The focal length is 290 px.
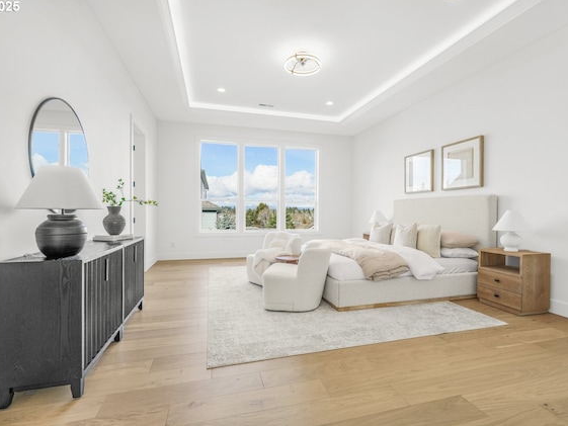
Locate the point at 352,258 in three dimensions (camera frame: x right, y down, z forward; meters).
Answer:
(0.82, 0.54, 3.41)

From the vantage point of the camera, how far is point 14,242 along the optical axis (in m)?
1.78

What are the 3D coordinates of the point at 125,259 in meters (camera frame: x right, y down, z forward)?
(-1.35, 0.40, 2.56)

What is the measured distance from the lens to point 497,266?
11.0ft

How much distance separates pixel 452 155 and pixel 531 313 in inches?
90.9

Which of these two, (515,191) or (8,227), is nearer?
(8,227)

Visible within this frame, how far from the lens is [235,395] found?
170cm

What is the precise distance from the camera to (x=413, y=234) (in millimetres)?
4058

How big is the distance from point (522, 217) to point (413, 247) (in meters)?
1.29

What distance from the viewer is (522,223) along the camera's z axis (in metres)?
2.99

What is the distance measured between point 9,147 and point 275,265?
7.99 feet

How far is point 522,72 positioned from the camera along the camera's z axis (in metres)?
3.23

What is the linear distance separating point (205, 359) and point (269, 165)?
530cm

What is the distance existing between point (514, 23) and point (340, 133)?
431 cm

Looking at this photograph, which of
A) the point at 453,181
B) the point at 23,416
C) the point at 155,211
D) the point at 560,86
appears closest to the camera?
the point at 23,416

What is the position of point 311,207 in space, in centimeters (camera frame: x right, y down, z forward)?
(70, -13, 724)

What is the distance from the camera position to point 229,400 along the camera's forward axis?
1.65 m

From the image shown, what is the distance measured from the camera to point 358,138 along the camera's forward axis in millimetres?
6995

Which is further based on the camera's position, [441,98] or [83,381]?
[441,98]

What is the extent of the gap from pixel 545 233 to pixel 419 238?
4.43 ft

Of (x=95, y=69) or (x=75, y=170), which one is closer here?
(x=75, y=170)

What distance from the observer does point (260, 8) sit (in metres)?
3.00

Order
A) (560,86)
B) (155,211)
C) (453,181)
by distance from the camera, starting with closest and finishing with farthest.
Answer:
(560,86)
(453,181)
(155,211)
